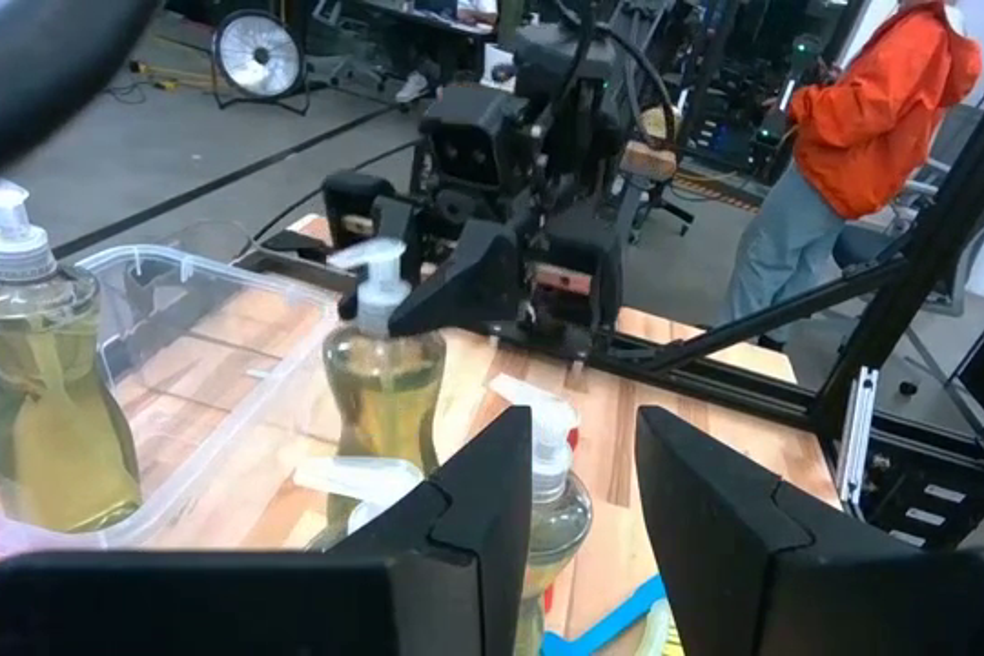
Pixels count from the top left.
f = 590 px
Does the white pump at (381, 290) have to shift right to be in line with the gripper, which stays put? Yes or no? yes
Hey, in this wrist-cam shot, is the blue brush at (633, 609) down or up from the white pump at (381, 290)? down
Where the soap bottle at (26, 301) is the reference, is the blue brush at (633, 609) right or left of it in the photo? right
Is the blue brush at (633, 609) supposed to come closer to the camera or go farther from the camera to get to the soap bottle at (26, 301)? closer
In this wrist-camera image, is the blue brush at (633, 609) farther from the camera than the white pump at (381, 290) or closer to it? farther
